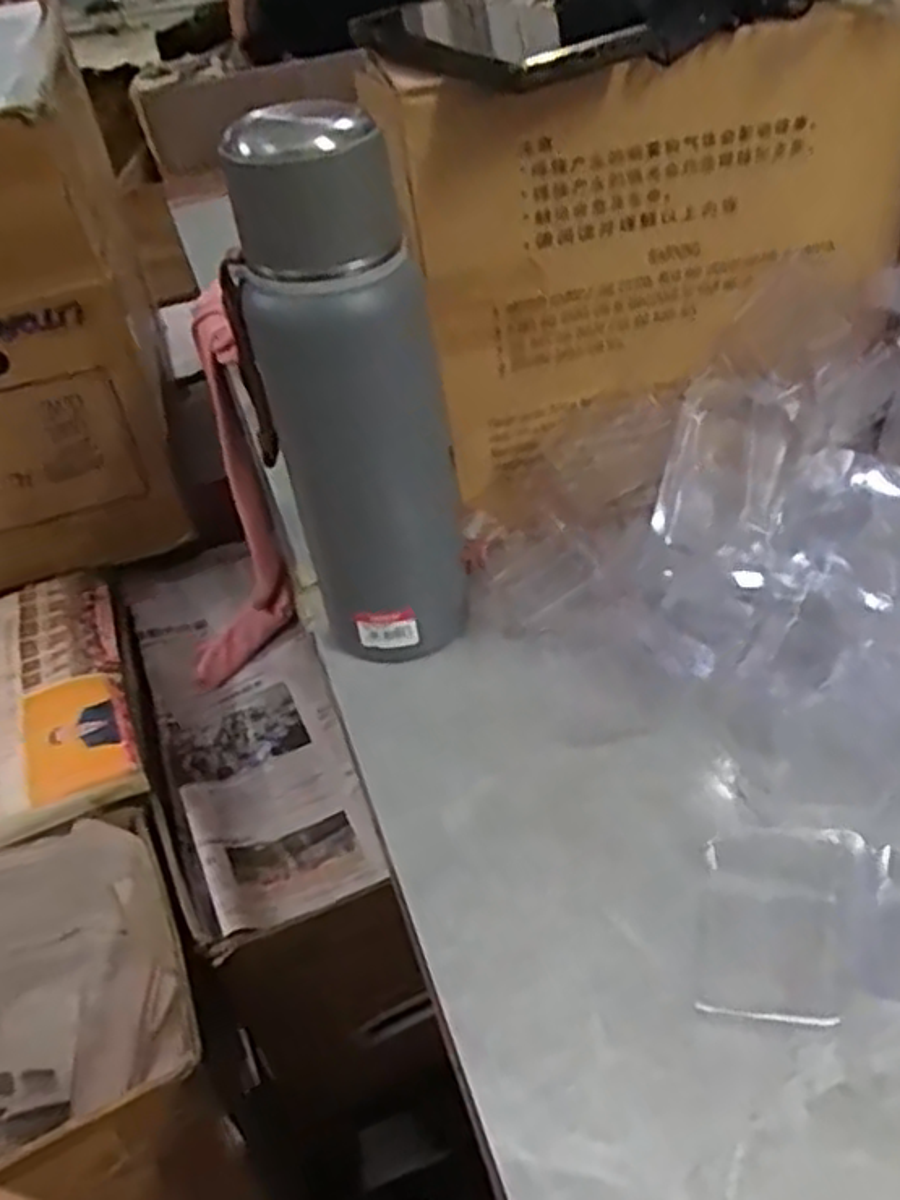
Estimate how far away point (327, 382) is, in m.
0.454
